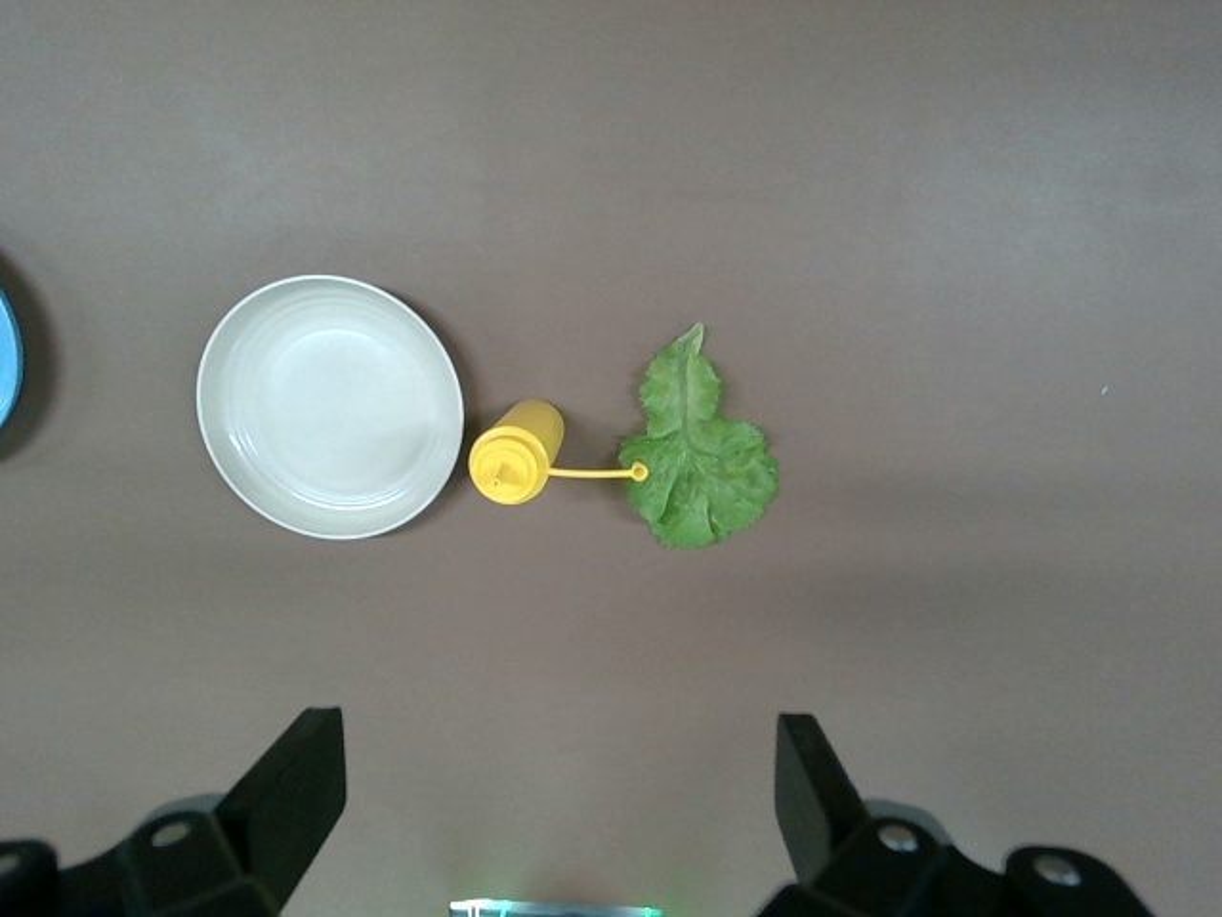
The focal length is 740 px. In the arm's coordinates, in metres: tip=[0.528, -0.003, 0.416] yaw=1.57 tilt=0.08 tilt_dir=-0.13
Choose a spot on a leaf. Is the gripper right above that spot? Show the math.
Leaf: pixel (711, 486)
Where the gripper would land: (597, 473)
Error right in the image ≈ 0.084 m
Error up in the image ≈ -0.040 m
Image right, in the arm's axes = (cos(yaw), sin(yaw)) = (cos(1.57), sin(1.57)) = (0.001, 1.000)
Image up, in the arm's axes = (-sin(yaw), cos(yaw)) = (-1.000, 0.001)
Move = error right × image right + error up × image up = 0.084 × (0.001, 1.000) + (-0.040) × (-1.000, 0.001) = (0.040, 0.084) m
New position = tip + move = (0.528, -0.003) + (0.040, 0.084) = (0.568, 0.081) m
Distance to move = √(0.040² + 0.084²) = 0.093 m
Lined up (within 0.02 m)? 0.093 ≥ 0.02, so no
